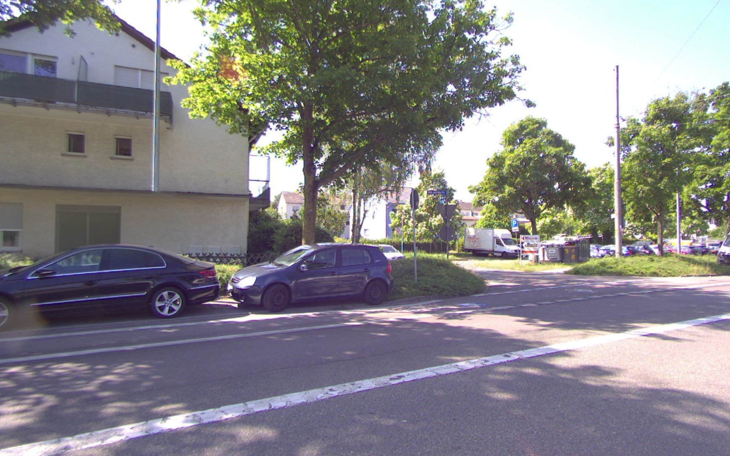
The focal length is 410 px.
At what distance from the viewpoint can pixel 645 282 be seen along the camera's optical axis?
14.4 meters

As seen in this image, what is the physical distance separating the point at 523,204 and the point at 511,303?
22.1m

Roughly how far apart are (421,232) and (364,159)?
28801 millimetres

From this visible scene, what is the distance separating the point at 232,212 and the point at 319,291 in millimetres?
9777

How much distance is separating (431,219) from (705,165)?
72.6 feet

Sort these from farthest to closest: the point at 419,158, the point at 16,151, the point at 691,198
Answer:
1. the point at 691,198
2. the point at 419,158
3. the point at 16,151

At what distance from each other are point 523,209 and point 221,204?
21.1m

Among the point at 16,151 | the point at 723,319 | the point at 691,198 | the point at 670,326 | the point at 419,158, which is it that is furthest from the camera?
the point at 691,198

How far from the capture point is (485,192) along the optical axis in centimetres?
2730

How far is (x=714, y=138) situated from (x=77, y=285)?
1389 inches

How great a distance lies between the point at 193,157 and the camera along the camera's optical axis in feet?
58.0

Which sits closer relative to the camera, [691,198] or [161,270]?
[161,270]

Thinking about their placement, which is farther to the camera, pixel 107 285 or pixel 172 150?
pixel 172 150

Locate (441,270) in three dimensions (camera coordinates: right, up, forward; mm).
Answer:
(2404, -1302, 13056)

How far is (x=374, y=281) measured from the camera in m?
10.6

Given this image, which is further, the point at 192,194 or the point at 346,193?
the point at 346,193

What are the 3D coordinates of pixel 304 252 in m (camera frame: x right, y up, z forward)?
(-1.42, -0.56, 9.77)

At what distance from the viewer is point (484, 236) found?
4627 cm

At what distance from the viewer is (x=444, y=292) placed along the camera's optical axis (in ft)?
39.5

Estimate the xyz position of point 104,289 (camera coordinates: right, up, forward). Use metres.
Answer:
(-4.84, -1.09, 7.73)

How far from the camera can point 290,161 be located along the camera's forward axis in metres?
16.1

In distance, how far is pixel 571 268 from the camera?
21.5 metres

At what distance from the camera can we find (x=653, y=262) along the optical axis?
20575mm
